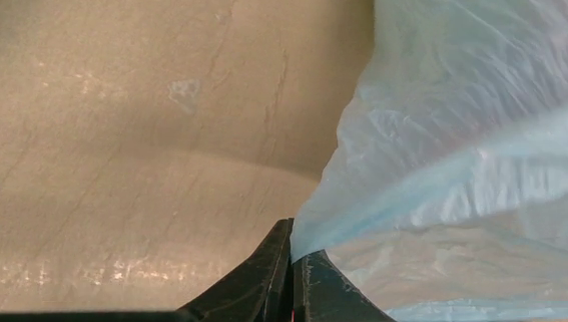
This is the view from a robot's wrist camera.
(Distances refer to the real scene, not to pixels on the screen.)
(1) how far away is point 211,202 from point 159,69
Solution: 7.0 centimeters
(2) Between point 50,159 and point 211,202, what's closest to the camera?
Solution: point 50,159
(3) Quick one: point 315,71 or point 56,283, which is farther out from the camera?
Solution: point 315,71
(4) Length of the straight line joining point 56,283 and point 322,84?
Solution: 16.6 centimeters
(5) How far is point 217,183 from me, looking through this camera?
Solution: 22.5 centimeters
(6) please estimate depth for point 159,69
Solution: 20.1 centimeters
(7) Estimate how far from the lens point 322,84 is.
Solution: 25.4 centimeters
